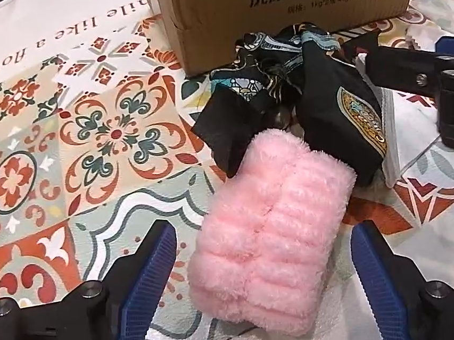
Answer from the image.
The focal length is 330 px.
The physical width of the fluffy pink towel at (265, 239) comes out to 5.1cm.
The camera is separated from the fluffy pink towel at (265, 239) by 12.2cm.
